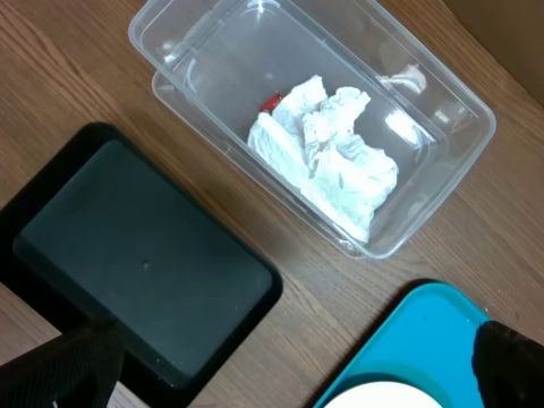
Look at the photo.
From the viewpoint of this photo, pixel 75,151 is 420 mm away.
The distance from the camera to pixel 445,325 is 423 mm.
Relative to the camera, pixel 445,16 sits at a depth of 452 mm.
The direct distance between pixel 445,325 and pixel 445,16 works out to 388 mm.
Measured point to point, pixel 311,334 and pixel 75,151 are 333 mm apart.
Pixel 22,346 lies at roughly 412 mm from the camera.
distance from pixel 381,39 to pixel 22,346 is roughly 502 mm
